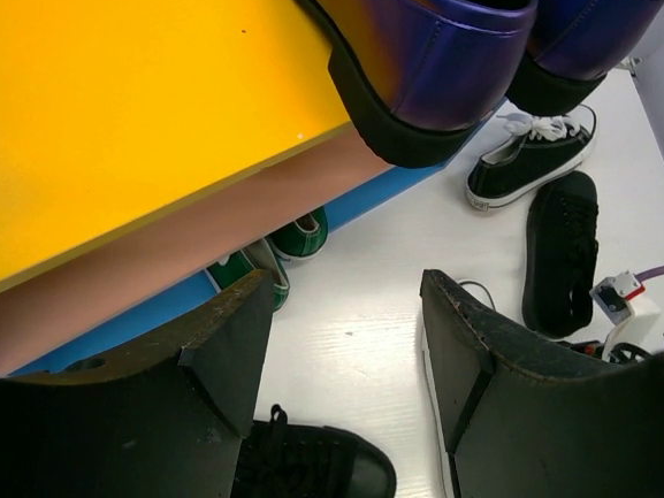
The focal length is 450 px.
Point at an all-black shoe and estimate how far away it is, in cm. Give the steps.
Location: (562, 219)
Edges: (528, 252), (596, 257)
Span in the image = √((596 - 528)² + (257 - 252)²) = 68 px
Physical span ≈ 8.2 cm
Distance from the camera = focal length · physical span / span in the image = 450 · 8.2 / 68 = 54.3 cm
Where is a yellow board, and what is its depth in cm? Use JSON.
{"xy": [160, 73], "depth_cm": 24.9}
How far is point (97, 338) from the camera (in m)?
0.424
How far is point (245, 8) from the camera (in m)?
0.281
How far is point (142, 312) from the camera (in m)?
0.445
